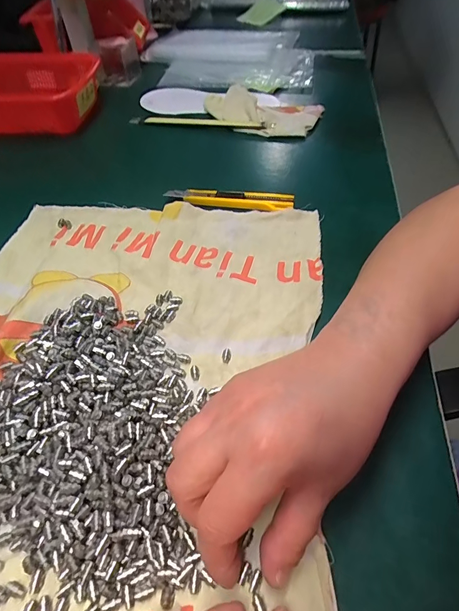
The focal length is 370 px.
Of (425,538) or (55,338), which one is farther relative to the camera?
(55,338)

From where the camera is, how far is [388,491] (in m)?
0.206

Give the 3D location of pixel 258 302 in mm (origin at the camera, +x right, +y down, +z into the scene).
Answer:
(24, -2, 302)

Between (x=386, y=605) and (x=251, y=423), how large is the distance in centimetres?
11.3

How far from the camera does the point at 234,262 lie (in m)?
0.334

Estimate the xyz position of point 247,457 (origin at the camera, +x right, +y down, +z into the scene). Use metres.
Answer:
(0.008, 0.066, 0.161)

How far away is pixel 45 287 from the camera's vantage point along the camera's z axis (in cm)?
31.7

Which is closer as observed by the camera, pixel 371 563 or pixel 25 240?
pixel 371 563

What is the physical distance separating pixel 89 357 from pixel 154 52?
0.722 meters

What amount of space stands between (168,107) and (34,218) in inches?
11.94

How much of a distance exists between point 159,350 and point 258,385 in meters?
0.110

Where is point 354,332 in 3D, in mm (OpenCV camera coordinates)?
(70, 15, 204)

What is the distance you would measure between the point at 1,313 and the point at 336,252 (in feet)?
0.967

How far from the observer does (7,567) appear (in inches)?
7.63

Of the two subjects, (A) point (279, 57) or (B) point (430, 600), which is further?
(A) point (279, 57)

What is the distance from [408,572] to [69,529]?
0.175 m

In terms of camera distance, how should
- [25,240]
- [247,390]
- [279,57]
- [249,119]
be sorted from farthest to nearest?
[279,57] → [249,119] → [25,240] → [247,390]

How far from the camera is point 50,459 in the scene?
22.0cm

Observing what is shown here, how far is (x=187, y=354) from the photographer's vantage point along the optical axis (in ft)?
0.894

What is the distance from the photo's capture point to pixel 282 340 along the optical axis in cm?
27.4

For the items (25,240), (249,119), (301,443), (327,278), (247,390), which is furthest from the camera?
(249,119)

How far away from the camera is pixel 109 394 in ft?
0.805

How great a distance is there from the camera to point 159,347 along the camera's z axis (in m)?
0.276
